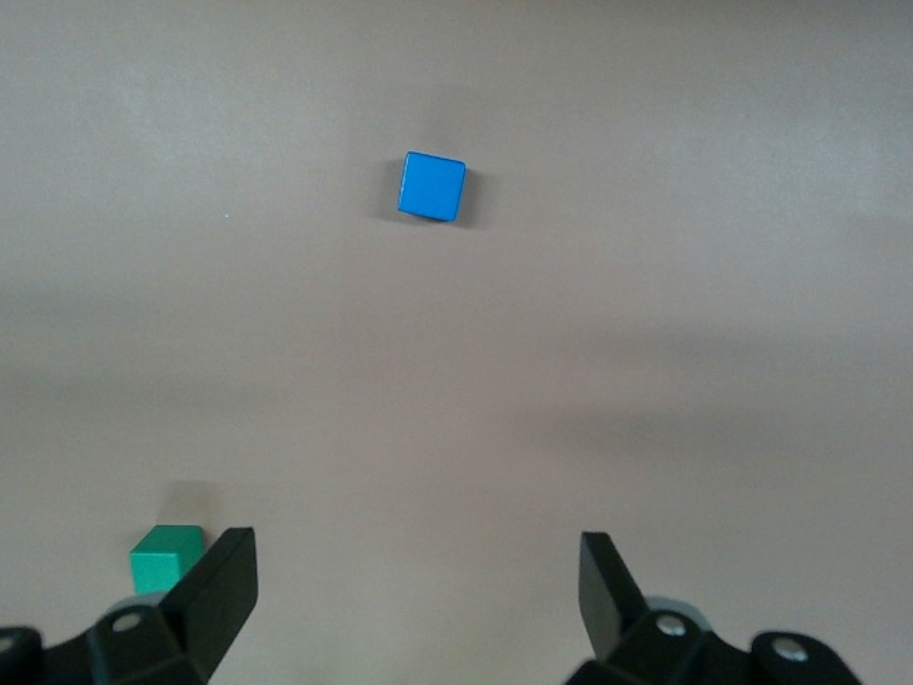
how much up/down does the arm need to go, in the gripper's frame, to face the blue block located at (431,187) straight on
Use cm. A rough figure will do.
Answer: up 15
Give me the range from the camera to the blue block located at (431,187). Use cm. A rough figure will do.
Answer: 46
